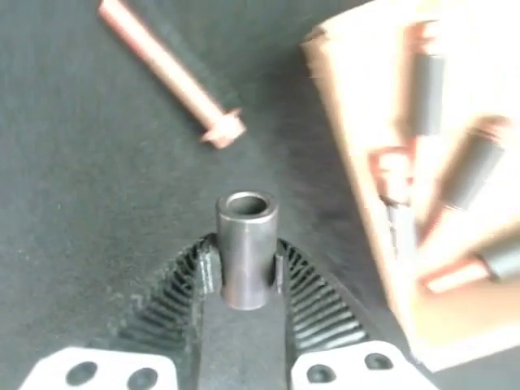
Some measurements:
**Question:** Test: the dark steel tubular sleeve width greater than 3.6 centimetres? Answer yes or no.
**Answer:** no

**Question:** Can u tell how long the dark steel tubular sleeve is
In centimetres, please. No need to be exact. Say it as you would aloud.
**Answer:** four centimetres

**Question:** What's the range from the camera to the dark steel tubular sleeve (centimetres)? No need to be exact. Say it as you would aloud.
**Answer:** twelve centimetres

